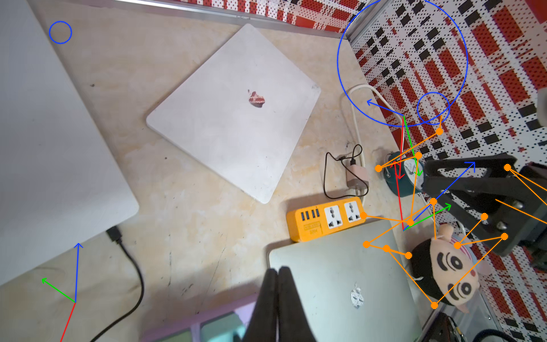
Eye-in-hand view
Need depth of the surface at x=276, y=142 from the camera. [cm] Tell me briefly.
Approximately 35.4 centimeters.
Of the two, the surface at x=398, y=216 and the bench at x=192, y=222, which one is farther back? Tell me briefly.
Probably the surface at x=398, y=216.
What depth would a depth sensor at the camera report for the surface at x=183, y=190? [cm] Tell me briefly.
Close to 27.4 centimeters.
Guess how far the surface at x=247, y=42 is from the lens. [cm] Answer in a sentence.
I'd say 39.4 centimeters.
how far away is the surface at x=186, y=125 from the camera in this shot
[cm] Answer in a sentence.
The camera is 28.9 centimeters from the surface at x=186, y=125.
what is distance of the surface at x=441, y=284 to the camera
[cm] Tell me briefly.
Looks like 37.0 centimeters.
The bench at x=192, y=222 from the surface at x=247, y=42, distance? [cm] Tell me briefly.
Close to 34.2 centimeters.
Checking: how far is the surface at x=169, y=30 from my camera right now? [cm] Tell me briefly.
Approximately 33.6 centimeters.
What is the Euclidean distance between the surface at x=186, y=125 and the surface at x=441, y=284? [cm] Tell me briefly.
Roughly 53.6 centimeters in a straight line.
